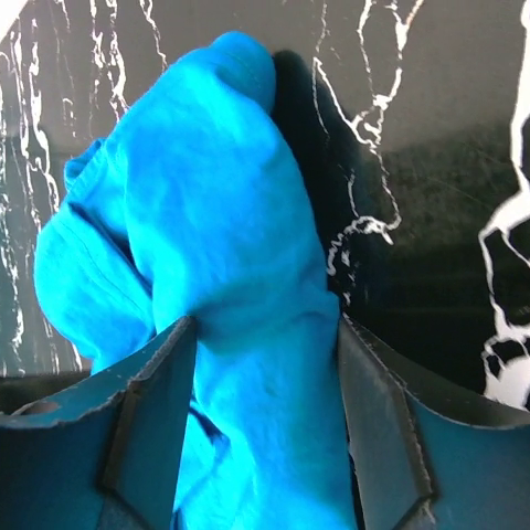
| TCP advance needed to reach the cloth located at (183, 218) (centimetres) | 2.3 |
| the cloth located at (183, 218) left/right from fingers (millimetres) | 26 left |
